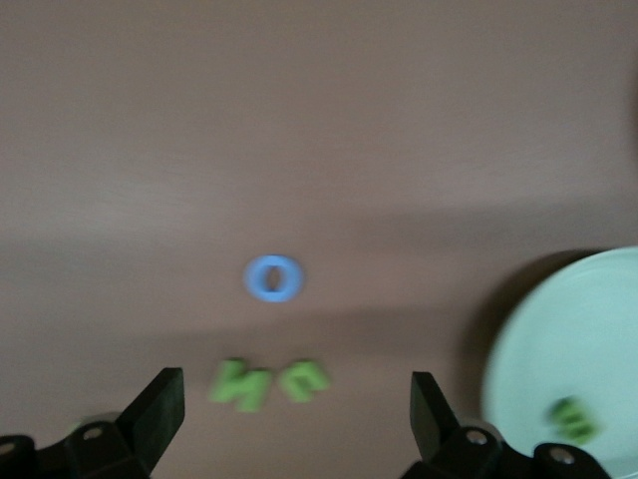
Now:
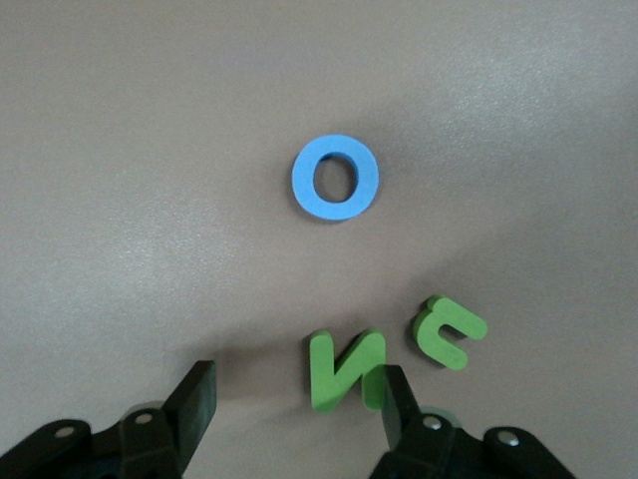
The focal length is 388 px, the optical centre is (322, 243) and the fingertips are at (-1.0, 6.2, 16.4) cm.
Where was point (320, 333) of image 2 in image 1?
[235, 360]
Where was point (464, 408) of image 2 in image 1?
[294, 425]
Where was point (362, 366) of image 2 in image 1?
[252, 386]
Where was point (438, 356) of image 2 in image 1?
[290, 391]
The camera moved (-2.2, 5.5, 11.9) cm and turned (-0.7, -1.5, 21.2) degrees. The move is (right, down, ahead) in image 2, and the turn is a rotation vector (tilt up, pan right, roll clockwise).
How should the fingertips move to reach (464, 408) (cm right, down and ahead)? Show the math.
Same point in image 1: (294, 425)
Lens distortion: small
With the camera's turn undone = (294, 425) rotated by (0.7, 1.5, -21.2) degrees = (371, 415)
Shift in x = 371 - 464 = -93 px
Pixels from centre = 371 - 322 = 49 px
Depth = (focal length · move right - pixels from centre · move ahead) / shift = (388 · (-2.2) - 49 · 11.9) / (-93) = (-853.6 - 583.1) / (-93) = -1436.7 / (-93) = 15.4 cm
Right of the camera = (x - centre x) · depth / focal length = (464 - 322) · 15.4 / 388 = 5.6 cm
Down from the camera = (y - centre y) · depth / focal length = (408 - 243) · 15.4 / 388 = 6.5 cm
From the fingertips = (right, down, depth) - fingertips = (5.6, 6.5, 15.4) - (-1.0, 6.2, 16.4) = (6.6, 0.3, -1.0) cm
Is that point where the fingertips would close? no
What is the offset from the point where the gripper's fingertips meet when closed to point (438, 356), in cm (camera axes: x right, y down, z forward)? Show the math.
Same point in image 1: (290, 391)
Lens distortion: small
With the camera's turn undone = (290, 391) rotated by (0.7, 1.5, -21.2) degrees = (355, 385)
Shift in x = 355 - 438 = -83 px
Pixels from centre = 355 - 322 = 33 px
Depth = (focal length · move right - pixels from centre · move ahead) / shift = (388 · (-2.2) - 33 · 11.9) / (-83) = (-853.6 - 392.7) / (-83) = -1246.3 / (-83) = 15.0 cm
Right of the camera = (x - centre x) · depth / focal length = (438 - 322) · 15.0 / 388 = 4.5 cm
Down from the camera = (y - centre y) · depth / focal length = (356 - 243) · 15.0 / 388 = 4.4 cm
From the fingertips = (right, down, depth) - fingertips = (4.5, 4.4, 15.0) - (-1.0, 6.2, 16.4) = (5.5, -1.8, -1.4) cm
Is that point where the fingertips would close? no
